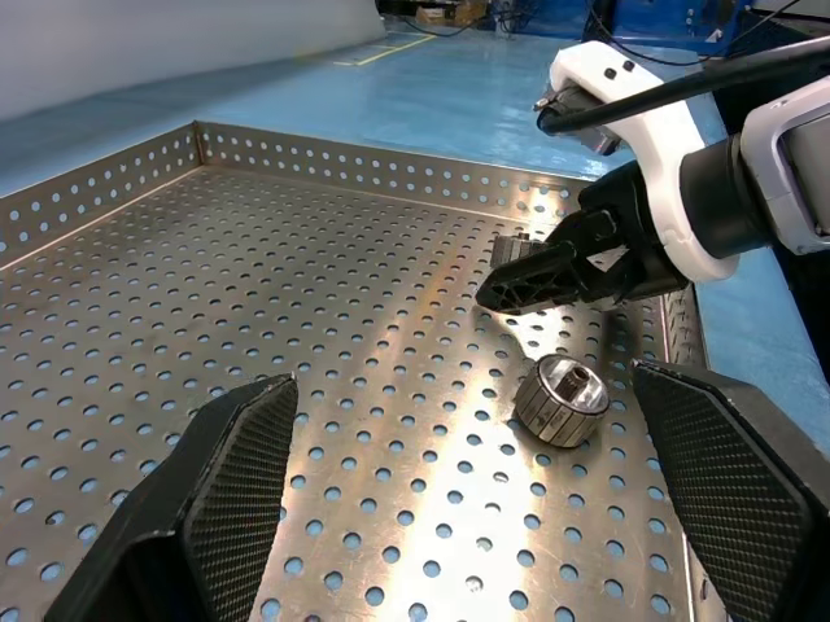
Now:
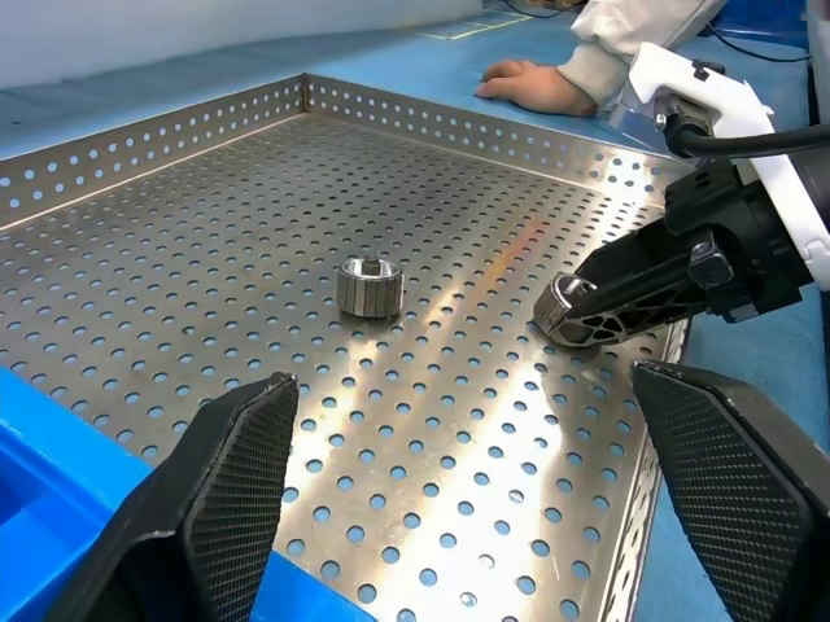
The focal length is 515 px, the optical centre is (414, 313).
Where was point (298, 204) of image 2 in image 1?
[201, 286]
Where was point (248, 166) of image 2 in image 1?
[136, 243]
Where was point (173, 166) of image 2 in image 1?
[39, 253]
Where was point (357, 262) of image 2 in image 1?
hidden
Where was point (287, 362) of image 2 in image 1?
hidden
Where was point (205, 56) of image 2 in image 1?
[80, 107]
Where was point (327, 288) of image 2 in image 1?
hidden
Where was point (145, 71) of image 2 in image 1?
[5, 131]
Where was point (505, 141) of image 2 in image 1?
[431, 180]
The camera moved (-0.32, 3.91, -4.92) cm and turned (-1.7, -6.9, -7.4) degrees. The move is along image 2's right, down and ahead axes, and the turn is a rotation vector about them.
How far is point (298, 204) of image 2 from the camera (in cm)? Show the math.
Same point in image 1: (201, 286)
Lens distortion: small
With the camera's turn undone = (201, 286) rotated by (1.7, 6.9, 7.4) degrees = (276, 250)
Shift in y = 250 − 204 = 46 px
Pixels from centre = 250 − 313 = -63 px
Depth = (focal length × move down − pixels from centre × move ahead) ÷ shift = (515 × 3.91 − (-63) × (-4.92)) ÷ 46 = (2013.65 − 309.96) ÷ 46 = 1703.69 ÷ 46 = 37.0 cm
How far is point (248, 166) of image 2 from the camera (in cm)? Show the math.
Same point in image 1: (136, 243)
Lens distortion: small
With the camera's turn undone = (136, 243) rotated by (1.7, 6.9, 7.4) degrees = (222, 202)
Shift in y = 202 − 166 = 36 px
Pixels from centre = 202 − 313 = -111 px
Depth = (focal length × move down − pixels from centre × move ahead) ÷ shift = (515 × 3.91 − (-111) × (-4.92)) ÷ 36 = (2013.65 − 546.12) ÷ 36 = 1467.53 ÷ 36 = 40.8 cm
